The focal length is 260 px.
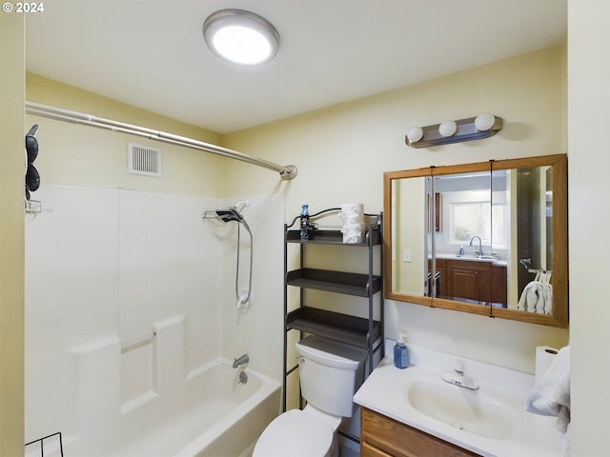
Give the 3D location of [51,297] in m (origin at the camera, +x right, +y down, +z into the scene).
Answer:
(-1.47, 0.40, 1.53)

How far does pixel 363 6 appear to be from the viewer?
104cm

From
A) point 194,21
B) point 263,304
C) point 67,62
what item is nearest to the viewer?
point 194,21

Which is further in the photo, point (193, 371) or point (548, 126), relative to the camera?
point (193, 371)

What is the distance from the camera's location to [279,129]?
2.12 metres

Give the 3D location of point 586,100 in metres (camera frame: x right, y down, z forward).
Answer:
(0.46, -0.21, 0.43)

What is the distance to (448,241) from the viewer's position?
1.47 m

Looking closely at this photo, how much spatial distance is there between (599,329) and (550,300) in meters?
1.08

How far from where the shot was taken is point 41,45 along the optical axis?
126 cm

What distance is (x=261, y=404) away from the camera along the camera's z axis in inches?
74.0

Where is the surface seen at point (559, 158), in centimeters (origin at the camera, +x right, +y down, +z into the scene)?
(114, -31, 118)

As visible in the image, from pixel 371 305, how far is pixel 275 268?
0.92m

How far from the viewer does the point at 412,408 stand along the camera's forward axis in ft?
3.90

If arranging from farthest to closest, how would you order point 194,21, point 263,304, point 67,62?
point 263,304 > point 67,62 > point 194,21

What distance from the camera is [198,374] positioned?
89.1 inches

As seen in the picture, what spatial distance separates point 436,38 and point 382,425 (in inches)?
70.8

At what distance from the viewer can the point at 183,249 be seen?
7.21ft

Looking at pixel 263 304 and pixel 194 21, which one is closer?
pixel 194 21

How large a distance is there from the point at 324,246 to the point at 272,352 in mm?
1014

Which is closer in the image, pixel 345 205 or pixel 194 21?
pixel 194 21

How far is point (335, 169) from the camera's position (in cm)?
186

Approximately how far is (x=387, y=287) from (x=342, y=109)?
1.23m

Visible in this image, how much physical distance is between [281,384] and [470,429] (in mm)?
1290
